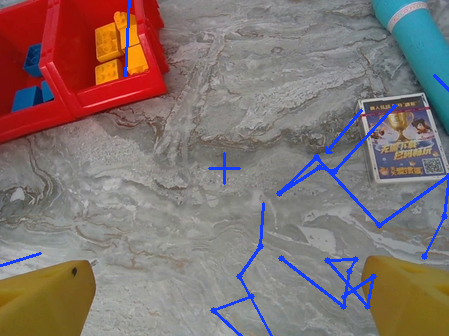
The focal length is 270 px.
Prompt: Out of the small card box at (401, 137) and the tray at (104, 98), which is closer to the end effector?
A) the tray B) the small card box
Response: B

